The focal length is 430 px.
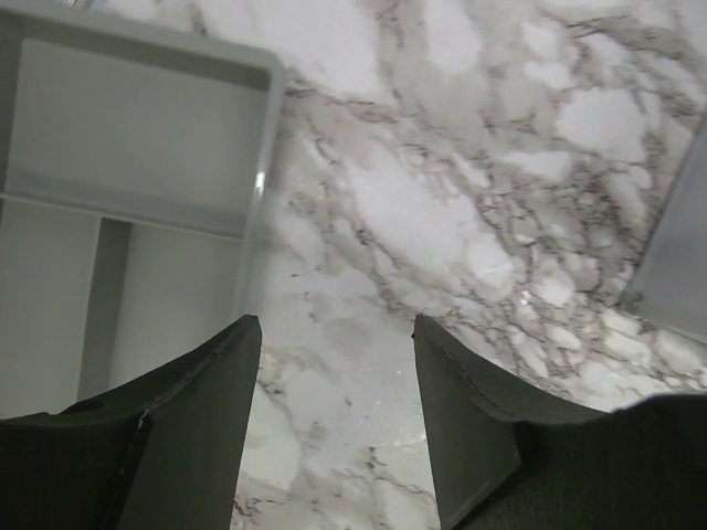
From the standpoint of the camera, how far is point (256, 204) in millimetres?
210

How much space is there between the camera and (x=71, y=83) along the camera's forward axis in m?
0.223

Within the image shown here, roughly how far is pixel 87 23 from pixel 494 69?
20.3 cm

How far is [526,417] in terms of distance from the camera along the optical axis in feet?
0.208

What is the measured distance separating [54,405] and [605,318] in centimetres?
32.5

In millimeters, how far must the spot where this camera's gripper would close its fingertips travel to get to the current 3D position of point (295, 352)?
107

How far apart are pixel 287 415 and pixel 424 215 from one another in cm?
14.0

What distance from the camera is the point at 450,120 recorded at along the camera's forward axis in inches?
9.49

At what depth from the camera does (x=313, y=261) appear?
0.243 m

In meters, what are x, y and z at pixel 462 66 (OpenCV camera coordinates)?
(0.058, -0.113, 0.239)

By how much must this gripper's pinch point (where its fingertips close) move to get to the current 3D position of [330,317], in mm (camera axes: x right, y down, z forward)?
(-8, 8, 98)

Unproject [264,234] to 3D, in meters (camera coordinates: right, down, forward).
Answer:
(-0.051, -0.020, 0.240)

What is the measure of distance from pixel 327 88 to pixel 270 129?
0.173ft

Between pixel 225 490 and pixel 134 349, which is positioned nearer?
pixel 225 490

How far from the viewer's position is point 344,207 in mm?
241

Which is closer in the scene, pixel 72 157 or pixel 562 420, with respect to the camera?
pixel 562 420

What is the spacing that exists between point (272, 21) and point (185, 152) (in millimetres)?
84

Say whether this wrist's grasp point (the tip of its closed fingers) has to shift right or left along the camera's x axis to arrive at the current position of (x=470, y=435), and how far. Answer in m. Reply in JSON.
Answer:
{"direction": "right", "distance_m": 0.027}

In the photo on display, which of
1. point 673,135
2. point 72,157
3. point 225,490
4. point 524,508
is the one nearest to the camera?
point 524,508

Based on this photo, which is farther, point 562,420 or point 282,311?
point 282,311

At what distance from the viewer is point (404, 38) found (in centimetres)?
23.5

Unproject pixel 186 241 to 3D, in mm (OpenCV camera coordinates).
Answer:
(-93, -16, 236)

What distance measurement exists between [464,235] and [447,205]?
20 millimetres

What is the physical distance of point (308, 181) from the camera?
9.39 inches

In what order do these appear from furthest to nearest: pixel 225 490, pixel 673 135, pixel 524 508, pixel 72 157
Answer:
pixel 673 135, pixel 72 157, pixel 225 490, pixel 524 508

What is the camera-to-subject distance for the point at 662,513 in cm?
3.5

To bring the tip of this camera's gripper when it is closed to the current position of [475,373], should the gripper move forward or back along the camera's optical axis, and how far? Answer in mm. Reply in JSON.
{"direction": "back", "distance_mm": 56}
